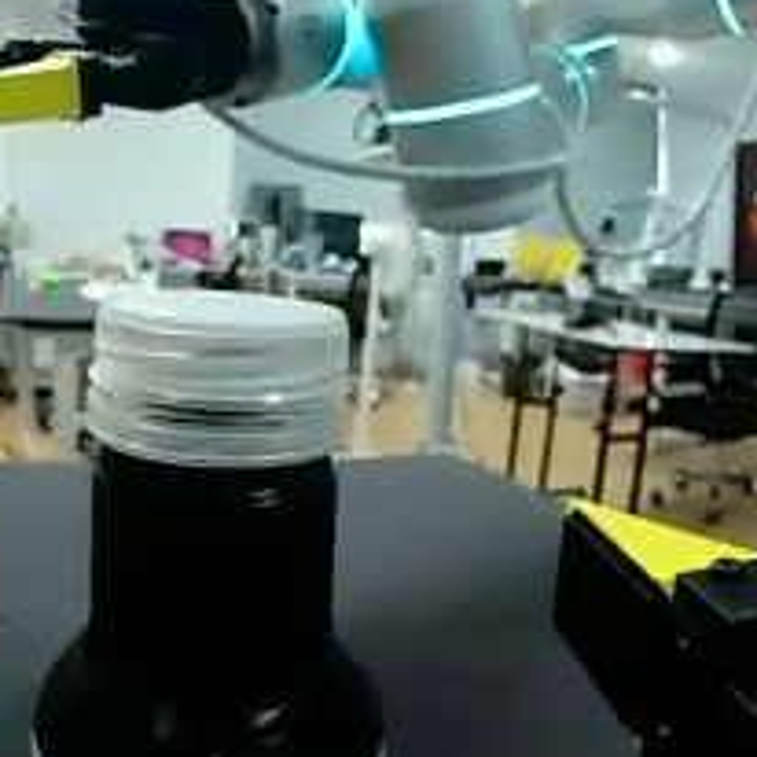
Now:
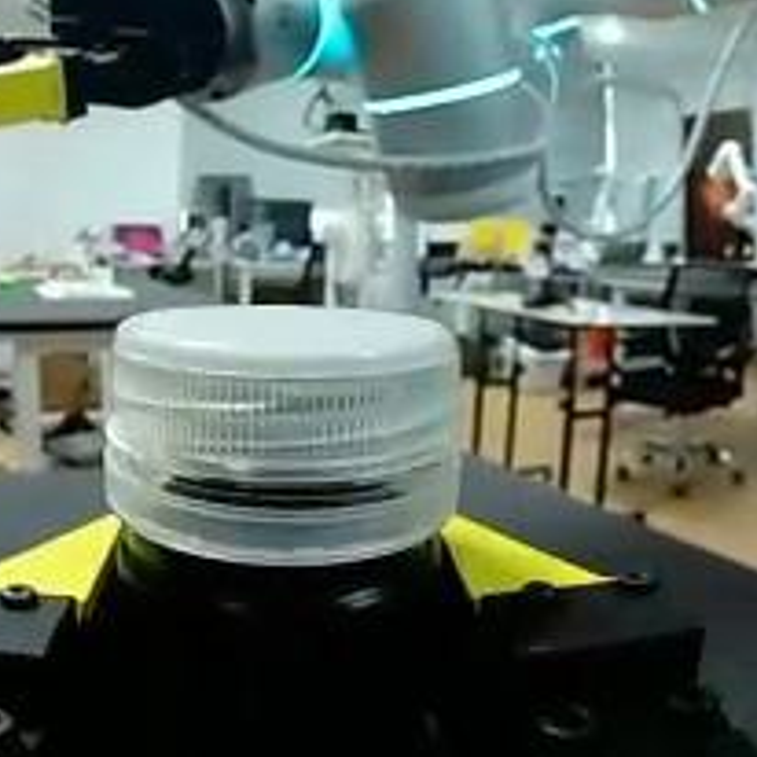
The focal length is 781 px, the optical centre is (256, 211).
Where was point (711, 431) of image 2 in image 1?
[746, 461]
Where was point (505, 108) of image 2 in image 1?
[522, 123]
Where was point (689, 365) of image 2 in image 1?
[728, 393]
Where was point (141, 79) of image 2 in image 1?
[158, 82]
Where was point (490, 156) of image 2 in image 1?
[504, 169]
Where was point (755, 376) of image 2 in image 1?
out of view
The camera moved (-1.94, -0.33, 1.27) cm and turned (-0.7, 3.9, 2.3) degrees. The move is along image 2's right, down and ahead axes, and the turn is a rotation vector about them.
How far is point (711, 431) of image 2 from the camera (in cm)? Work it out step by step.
Match in image 1: (746, 461)
Lens distortion: too large to triangulate
Depth ~ 330.3 cm
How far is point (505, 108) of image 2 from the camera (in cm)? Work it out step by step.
Match in image 1: (522, 123)
Lens distortion: too large to triangulate
Depth ~ 42.8 cm
